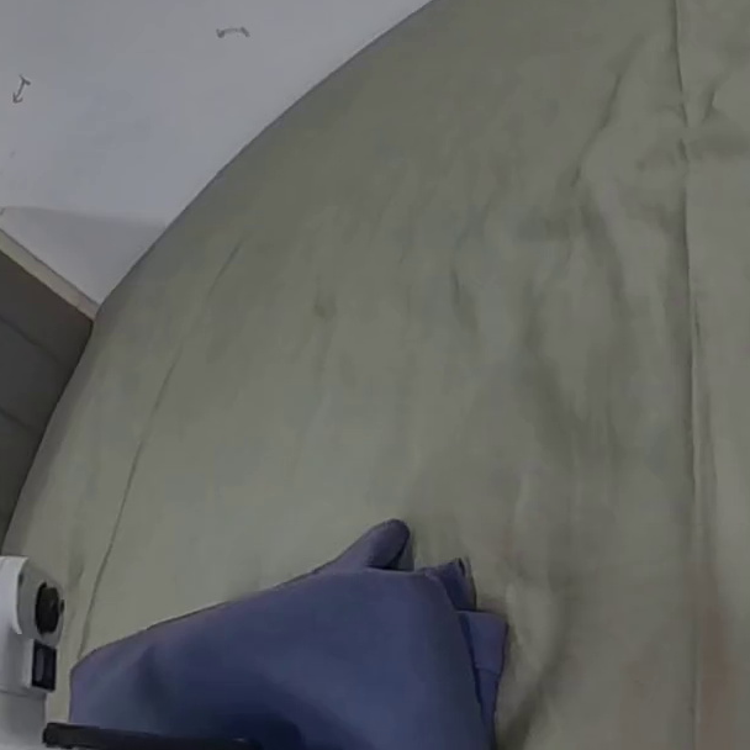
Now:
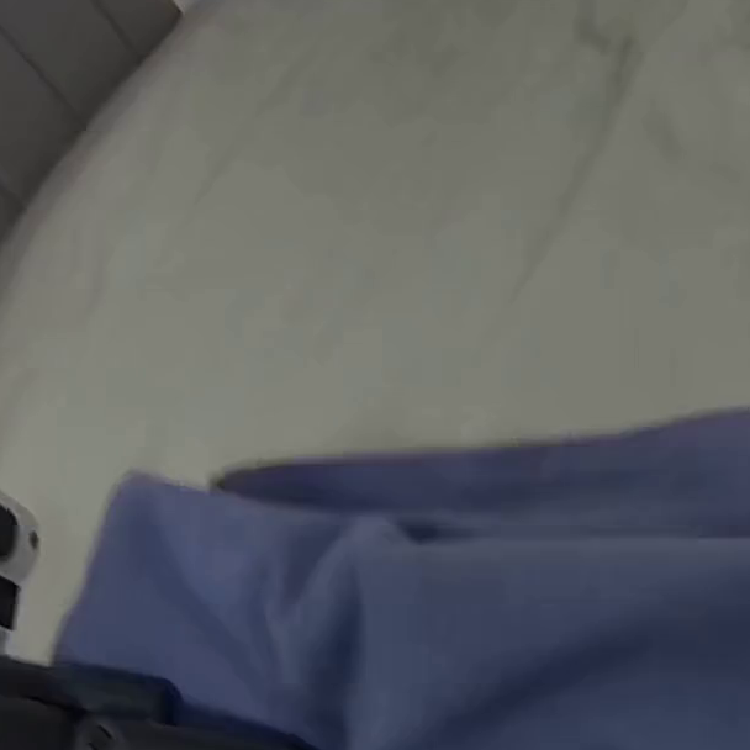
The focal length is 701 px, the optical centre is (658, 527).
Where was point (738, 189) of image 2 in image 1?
[379, 397]
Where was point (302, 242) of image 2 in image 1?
[186, 506]
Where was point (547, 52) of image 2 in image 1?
[297, 328]
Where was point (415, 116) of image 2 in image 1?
[234, 400]
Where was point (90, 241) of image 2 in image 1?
[65, 536]
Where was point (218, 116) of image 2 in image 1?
[129, 421]
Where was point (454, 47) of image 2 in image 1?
[252, 337]
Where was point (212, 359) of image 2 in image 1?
[151, 596]
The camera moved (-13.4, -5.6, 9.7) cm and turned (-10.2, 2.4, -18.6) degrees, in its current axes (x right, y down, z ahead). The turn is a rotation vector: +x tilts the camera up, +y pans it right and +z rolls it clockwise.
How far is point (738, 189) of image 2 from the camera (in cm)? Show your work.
Same point in image 1: (379, 397)
Lens distortion: too large to triangulate
Depth by eye ≈ 19.4 cm
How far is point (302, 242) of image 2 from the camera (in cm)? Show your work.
Same point in image 1: (186, 506)
Lens distortion: too large to triangulate
Depth by eye ≈ 25.2 cm
